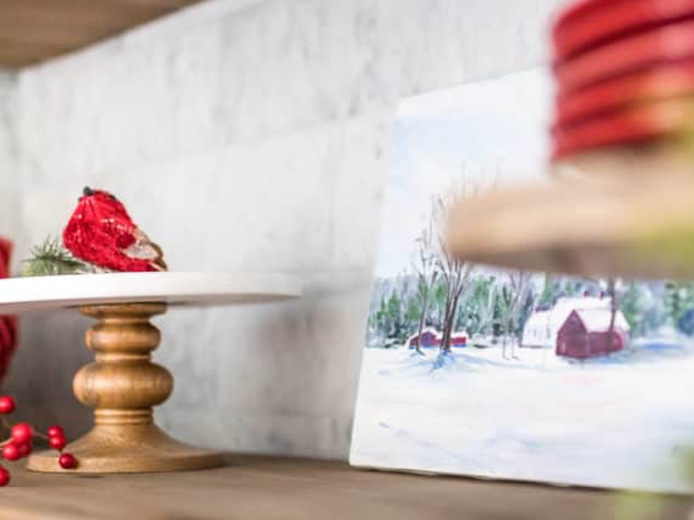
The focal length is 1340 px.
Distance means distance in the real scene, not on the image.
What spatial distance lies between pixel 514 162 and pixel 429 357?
0.52 feet

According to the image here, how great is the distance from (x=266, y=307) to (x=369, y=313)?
24 centimetres

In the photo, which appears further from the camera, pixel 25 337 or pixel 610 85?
pixel 25 337

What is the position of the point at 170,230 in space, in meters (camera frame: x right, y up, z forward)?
(-0.19, 0.03, 1.45)

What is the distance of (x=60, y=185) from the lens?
1647 mm

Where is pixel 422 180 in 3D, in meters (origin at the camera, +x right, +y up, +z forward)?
(0.06, 0.06, 1.05)

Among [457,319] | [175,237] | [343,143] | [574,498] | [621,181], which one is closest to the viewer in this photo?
[621,181]

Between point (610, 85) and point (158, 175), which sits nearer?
point (610, 85)

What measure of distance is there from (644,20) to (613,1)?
0.06ft

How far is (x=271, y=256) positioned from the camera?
1.29m

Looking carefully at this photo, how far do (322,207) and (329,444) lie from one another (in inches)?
8.5

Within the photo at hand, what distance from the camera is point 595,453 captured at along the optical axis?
84cm

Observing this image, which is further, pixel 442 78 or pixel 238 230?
pixel 238 230

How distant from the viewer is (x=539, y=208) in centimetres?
47

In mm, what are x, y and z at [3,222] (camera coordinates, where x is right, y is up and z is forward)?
(-443, 49, 1728)

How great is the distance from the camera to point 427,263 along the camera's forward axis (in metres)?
1.02

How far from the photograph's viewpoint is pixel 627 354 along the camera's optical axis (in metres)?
0.85

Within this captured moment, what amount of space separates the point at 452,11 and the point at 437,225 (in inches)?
7.6

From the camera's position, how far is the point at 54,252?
1.19 meters

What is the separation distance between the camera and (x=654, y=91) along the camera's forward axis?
0.48m

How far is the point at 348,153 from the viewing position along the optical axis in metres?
1.20

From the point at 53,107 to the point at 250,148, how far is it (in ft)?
1.45

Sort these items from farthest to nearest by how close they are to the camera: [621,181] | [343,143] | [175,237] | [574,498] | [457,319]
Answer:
[175,237] > [343,143] > [457,319] > [574,498] > [621,181]
